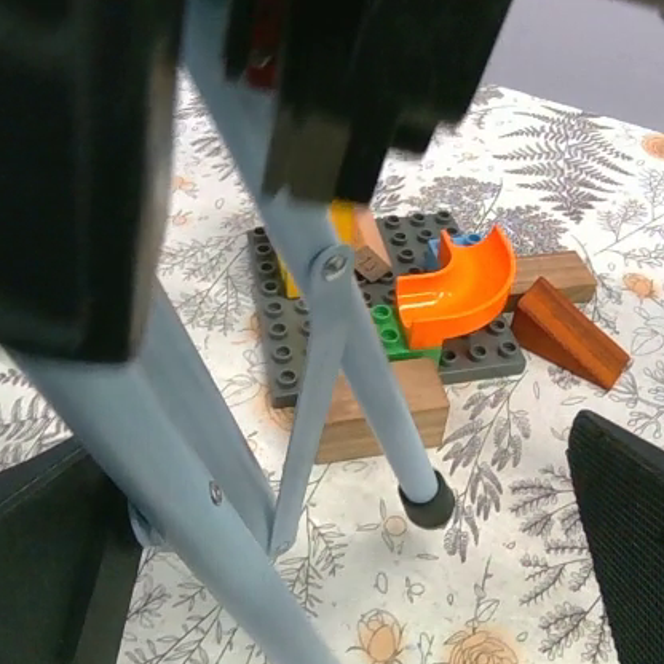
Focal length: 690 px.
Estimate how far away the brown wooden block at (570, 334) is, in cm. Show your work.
True size ≈ 3.1 cm
Endpoints: (547, 359), (587, 318)
Size in pixels = √((587 − 547)² + (359 − 318)²) = 57 px
Depth = focal length × true size ÷ size in pixels = 690 × 3.1 ÷ 57 = 37.5 cm
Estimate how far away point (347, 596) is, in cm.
26.6
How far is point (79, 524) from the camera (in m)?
0.106
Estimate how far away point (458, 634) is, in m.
0.258
